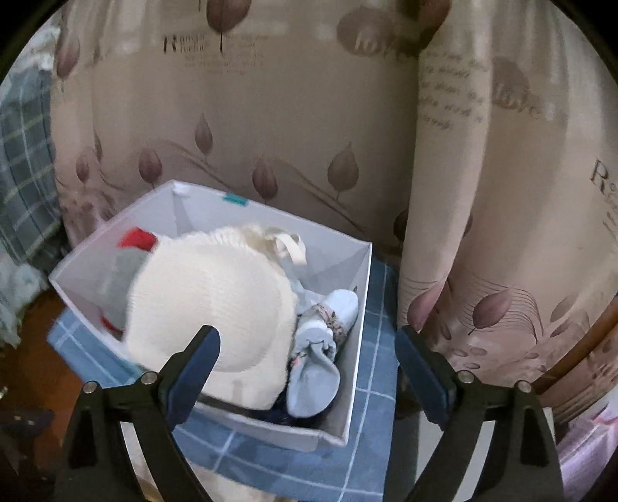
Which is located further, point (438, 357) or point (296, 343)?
point (296, 343)

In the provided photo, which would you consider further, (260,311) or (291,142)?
(291,142)

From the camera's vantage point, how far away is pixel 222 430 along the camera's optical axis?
178mm

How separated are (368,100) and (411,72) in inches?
3.04

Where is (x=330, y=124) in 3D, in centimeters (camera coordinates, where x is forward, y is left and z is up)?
(31.5, -3.3, 20.6)

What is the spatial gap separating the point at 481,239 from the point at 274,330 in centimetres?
31.4

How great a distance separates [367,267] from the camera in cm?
24.6

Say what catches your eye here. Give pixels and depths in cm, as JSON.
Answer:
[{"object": "white shoe box", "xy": [359, 309], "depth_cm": 20.5}, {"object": "leaf-patterned curtain", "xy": [309, 116], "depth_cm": 31.6}, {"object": "cream knitted garment", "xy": [209, 305], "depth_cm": 15.0}]

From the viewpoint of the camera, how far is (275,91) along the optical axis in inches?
11.80

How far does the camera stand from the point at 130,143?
1.194 feet

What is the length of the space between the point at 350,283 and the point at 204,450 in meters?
0.27

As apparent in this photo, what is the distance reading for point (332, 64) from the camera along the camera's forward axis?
241mm

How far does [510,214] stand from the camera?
227mm

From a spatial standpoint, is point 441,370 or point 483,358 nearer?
point 441,370

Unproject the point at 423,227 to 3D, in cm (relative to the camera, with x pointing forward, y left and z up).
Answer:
(23.1, -12.3, 3.7)

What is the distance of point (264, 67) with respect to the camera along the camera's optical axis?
0.27 metres

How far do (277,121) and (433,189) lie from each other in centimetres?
27.1

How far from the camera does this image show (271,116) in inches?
13.13
